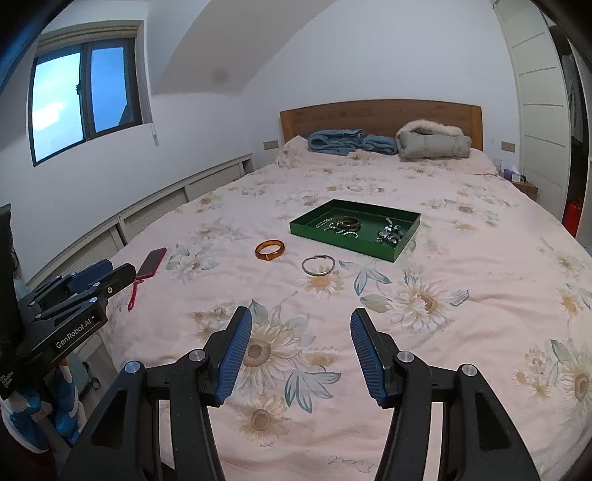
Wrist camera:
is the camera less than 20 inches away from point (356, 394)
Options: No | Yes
Yes
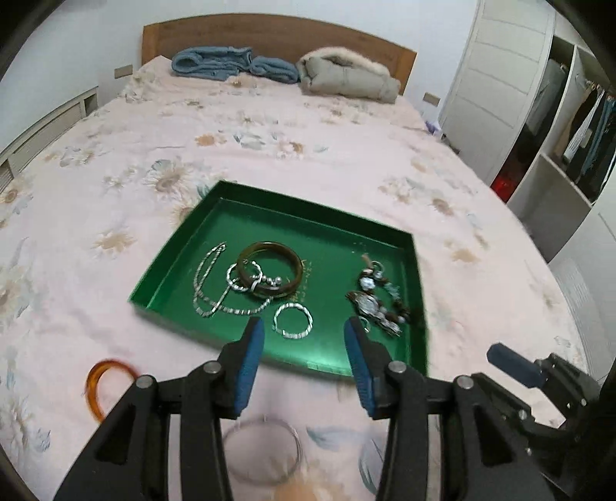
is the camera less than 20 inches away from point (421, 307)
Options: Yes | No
Yes
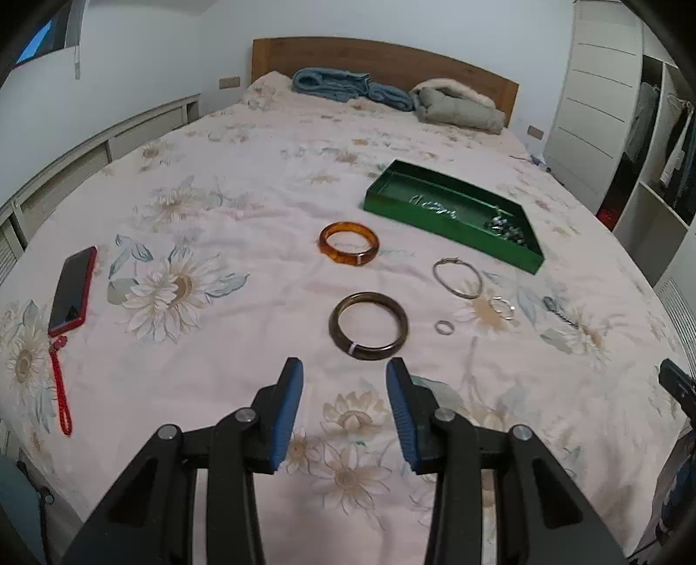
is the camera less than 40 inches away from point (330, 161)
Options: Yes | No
Yes
